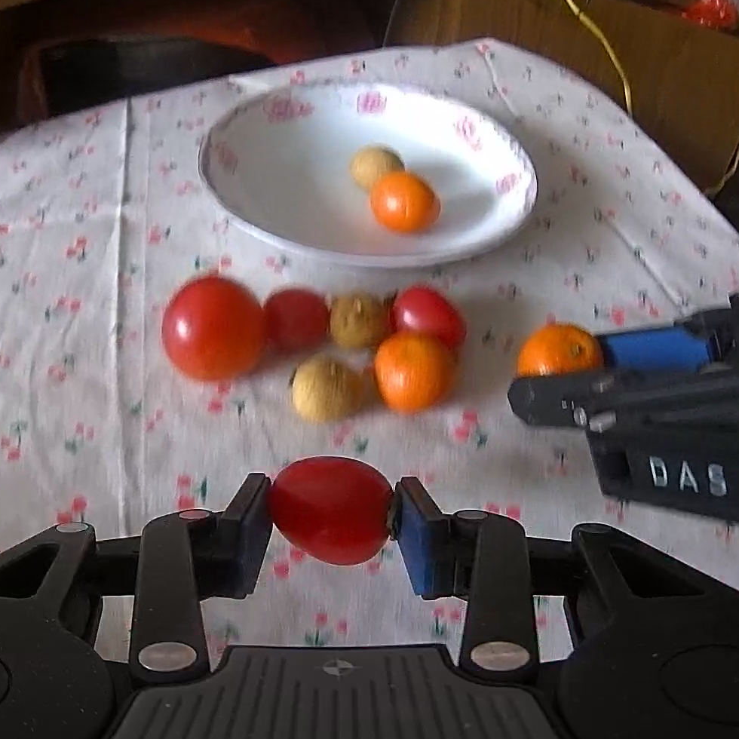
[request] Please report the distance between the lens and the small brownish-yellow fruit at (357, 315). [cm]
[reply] 23.4 cm
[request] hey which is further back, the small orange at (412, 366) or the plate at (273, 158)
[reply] The plate
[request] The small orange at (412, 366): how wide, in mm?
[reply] 32 mm
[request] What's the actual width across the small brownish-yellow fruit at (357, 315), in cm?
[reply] 2.5 cm
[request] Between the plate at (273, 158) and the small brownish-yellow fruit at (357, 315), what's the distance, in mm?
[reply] 140 mm
